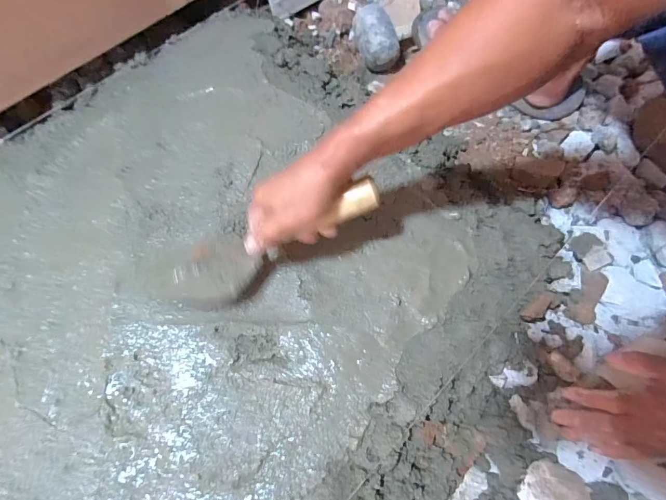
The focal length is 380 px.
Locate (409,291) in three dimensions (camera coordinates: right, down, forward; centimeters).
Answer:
(8.5, 4.6, 42.1)

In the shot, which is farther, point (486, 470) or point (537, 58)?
point (486, 470)

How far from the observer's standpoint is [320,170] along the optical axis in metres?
0.319

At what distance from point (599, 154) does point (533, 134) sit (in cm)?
10.1

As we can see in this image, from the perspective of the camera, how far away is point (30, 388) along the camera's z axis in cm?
38.0

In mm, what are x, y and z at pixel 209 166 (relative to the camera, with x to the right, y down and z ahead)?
(-160, -108, 486)

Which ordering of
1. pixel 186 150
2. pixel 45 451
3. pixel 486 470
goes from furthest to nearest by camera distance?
pixel 186 150, pixel 486 470, pixel 45 451

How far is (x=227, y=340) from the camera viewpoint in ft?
1.321

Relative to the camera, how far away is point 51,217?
1.490 ft

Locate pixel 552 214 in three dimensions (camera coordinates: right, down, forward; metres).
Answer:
(0.309, -0.049, 0.528)

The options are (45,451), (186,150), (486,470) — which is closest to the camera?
(45,451)

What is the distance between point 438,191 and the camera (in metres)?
0.477

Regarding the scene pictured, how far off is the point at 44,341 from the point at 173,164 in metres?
0.247

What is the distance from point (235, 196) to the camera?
47.1cm

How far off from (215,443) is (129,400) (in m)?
0.100

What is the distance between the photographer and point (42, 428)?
1.204 feet

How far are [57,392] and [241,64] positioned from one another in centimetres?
47.7

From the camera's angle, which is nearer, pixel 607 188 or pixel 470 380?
pixel 470 380

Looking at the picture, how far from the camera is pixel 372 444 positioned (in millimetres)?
365

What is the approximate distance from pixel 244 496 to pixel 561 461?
0.335m

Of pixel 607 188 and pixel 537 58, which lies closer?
pixel 537 58

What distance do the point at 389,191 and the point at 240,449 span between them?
13.06 inches

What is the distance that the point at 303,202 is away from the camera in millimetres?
333
